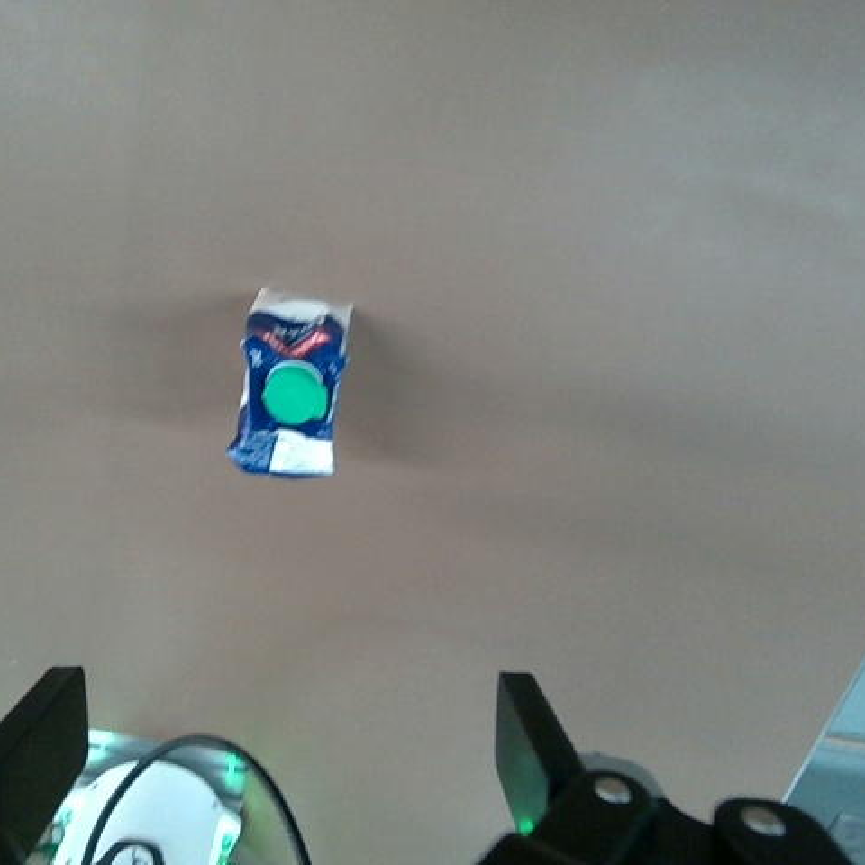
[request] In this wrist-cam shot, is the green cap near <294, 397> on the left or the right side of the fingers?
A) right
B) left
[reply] B
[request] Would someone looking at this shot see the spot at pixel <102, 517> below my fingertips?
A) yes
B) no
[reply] B
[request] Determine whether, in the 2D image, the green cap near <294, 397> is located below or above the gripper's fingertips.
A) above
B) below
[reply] A
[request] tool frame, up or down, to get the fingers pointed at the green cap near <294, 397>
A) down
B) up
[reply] B
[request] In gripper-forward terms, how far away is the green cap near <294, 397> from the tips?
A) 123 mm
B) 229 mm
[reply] B
